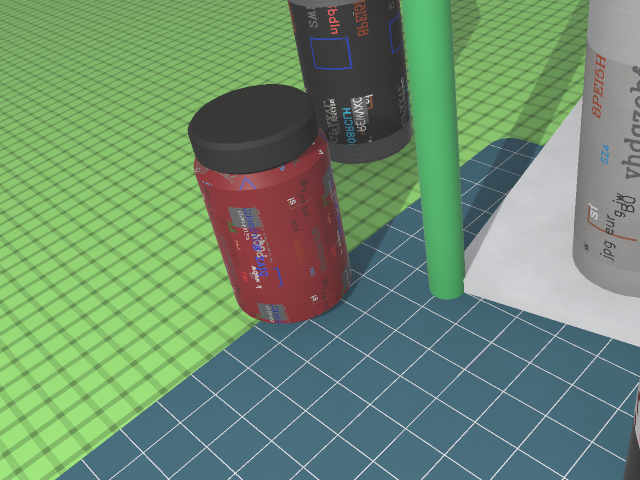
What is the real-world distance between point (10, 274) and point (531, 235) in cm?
30.4

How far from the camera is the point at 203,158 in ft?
0.968

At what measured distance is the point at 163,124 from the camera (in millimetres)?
549

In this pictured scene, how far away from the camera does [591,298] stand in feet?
1.035

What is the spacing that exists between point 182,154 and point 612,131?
12.48 inches

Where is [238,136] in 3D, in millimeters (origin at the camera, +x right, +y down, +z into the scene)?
(-34, -43, 287)

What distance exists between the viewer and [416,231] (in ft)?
1.273

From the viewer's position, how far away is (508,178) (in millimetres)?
413

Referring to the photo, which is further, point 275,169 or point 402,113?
point 402,113

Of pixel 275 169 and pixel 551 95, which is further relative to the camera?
pixel 551 95

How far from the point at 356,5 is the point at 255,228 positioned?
162mm

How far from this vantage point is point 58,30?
78.0 centimetres

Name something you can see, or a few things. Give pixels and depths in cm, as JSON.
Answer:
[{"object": "jar", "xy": [272, 201], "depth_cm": 29.5}]

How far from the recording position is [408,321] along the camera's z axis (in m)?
0.335

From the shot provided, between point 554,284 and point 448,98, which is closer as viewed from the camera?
point 448,98

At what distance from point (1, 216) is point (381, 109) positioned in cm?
26.9

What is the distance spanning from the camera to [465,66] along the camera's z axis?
541 millimetres

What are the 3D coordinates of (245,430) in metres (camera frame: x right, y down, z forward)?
(-0.032, 0.082, 0.300)
